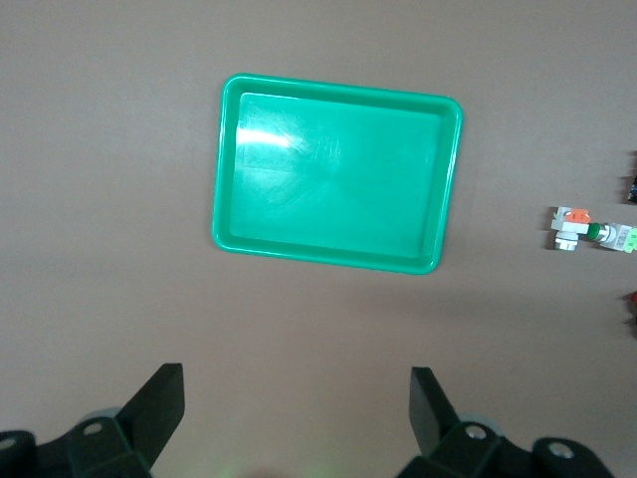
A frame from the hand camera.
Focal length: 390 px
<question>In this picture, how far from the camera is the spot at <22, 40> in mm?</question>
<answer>553</answer>
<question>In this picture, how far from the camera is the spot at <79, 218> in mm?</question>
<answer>594</answer>
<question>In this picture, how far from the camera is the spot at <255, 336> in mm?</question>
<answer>618</answer>
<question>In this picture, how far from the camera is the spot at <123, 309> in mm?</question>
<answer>617</answer>
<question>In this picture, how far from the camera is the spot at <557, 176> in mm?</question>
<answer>565</answer>
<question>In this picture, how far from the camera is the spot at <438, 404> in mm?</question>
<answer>120</answer>
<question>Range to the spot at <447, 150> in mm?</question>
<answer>545</answer>
